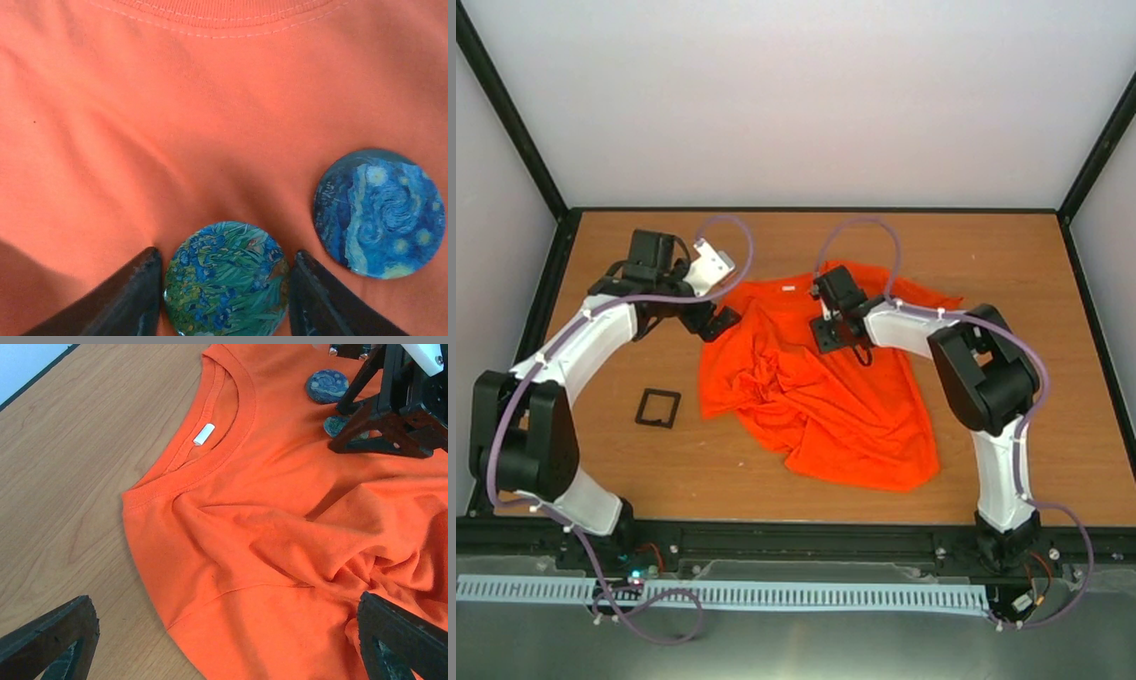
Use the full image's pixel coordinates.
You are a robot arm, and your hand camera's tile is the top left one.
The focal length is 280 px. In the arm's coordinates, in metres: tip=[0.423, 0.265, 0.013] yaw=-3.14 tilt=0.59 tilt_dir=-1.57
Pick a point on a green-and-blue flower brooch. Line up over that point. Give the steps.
Green-and-blue flower brooch: pixel (225, 281)
Spot straight below the gripper: (227, 260)
Error right in the picture: about -0.001 m
Error up in the picture: about -0.005 m
Picture right, in the arm's axes = (cos(yaw), sin(yaw)) = (cos(-3.14), sin(-3.14)) = (-1.000, -0.002)
Picture up, in the arm's axes = (-sin(yaw), cos(yaw)) = (0.002, -1.000)
Move = error right * picture right + error up * picture up = -0.001 * (-1.000, -0.002) + (-0.005) * (0.002, -1.000) = (0.001, 0.005) m
New position = tip + move = (0.423, 0.265) + (0.001, 0.005) = (0.424, 0.270) m
Distance to move = sqrt(0.001^2 + 0.005^2) = 0.005 m
Lined up to begin with (within 0.02 m)? 0.005 < 0.02, so yes
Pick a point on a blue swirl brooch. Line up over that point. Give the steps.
Blue swirl brooch: pixel (378, 213)
Spot straight below the gripper: (227, 260)
Error right in the picture: about 0.051 m
Error up in the picture: about 0.016 m
Picture right, in the arm's axes = (cos(yaw), sin(yaw)) = (cos(-3.14), sin(-3.14)) = (-1.000, -0.002)
Picture up, in the arm's axes = (-sin(yaw), cos(yaw)) = (0.002, -1.000)
Move = error right * picture right + error up * picture up = 0.051 * (-1.000, -0.002) + 0.016 * (0.002, -1.000) = (-0.051, -0.016) m
New position = tip + move = (0.423, 0.265) + (-0.051, -0.016) = (0.372, 0.249) m
Distance to move = sqrt((-0.051)^2 + (-0.016)^2) = 0.053 m
Lined up to begin with (within 0.02 m)? 0.053 >= 0.02, so no
